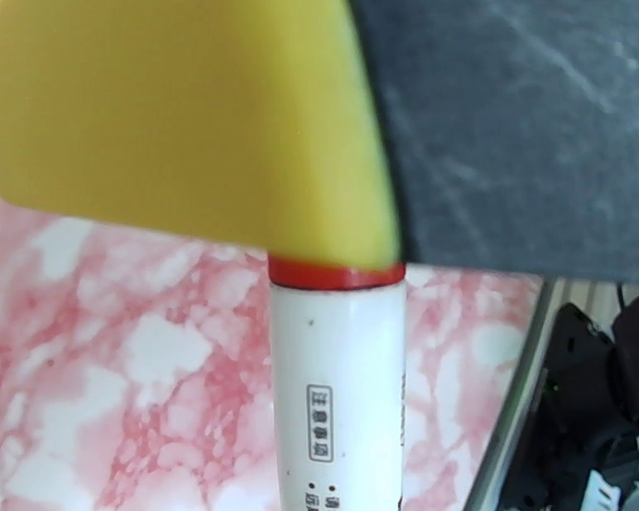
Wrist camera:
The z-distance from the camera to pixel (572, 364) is 40.4 centimeters.
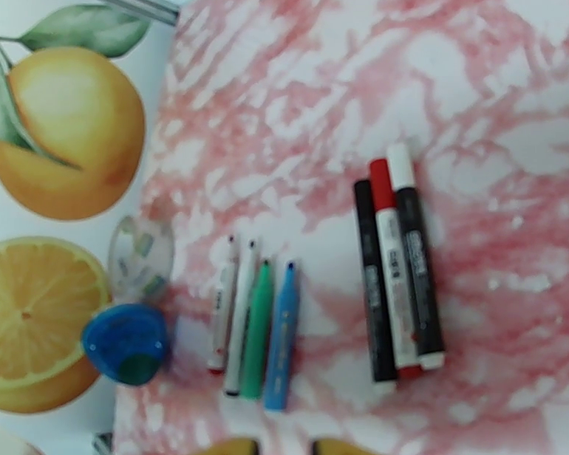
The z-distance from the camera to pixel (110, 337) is 50.1 centimeters.
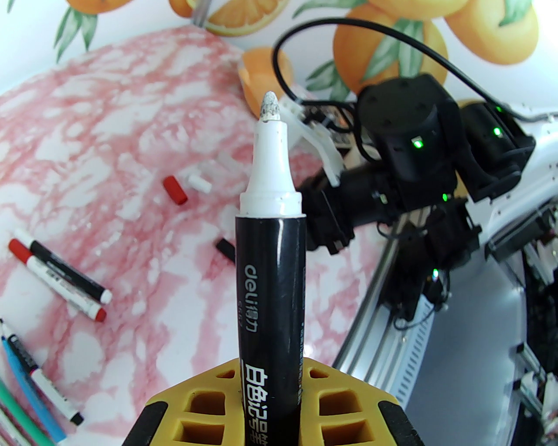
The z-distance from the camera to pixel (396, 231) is 49.0 centimeters.
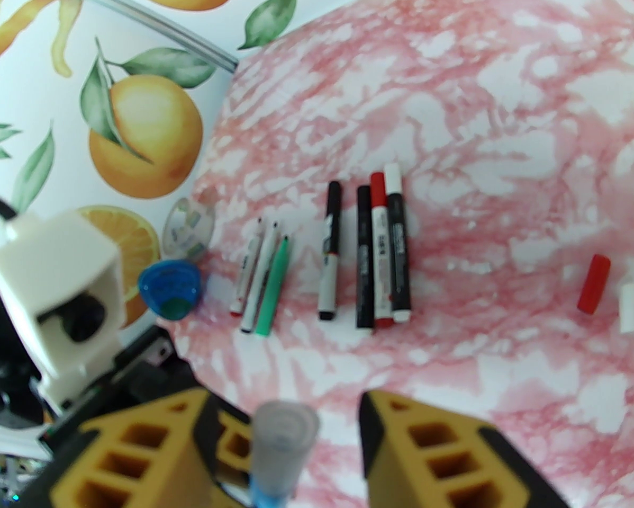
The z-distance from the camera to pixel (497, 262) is 24.0 centimeters.
